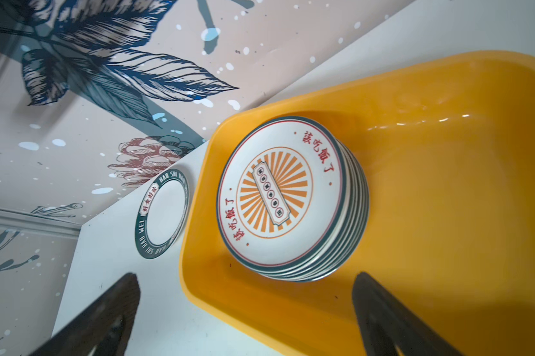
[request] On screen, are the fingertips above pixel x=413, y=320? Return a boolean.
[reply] True.
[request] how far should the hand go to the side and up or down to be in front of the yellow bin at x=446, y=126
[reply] 0.213 meters right and 0.014 meters up.
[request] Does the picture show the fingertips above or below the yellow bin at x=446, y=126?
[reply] Below.
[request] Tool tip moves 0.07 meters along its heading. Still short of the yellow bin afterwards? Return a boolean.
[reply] True
